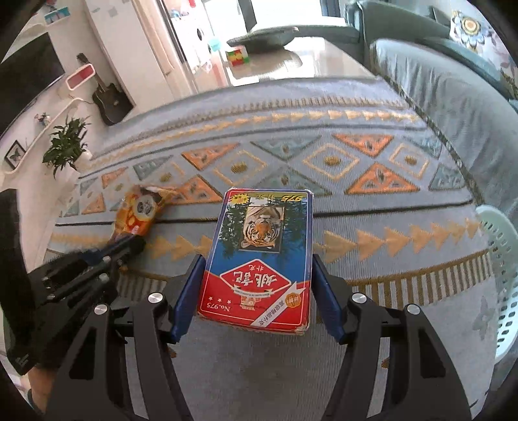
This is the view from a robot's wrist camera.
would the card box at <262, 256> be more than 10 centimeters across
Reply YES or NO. NO
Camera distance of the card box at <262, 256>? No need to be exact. 11 centimeters
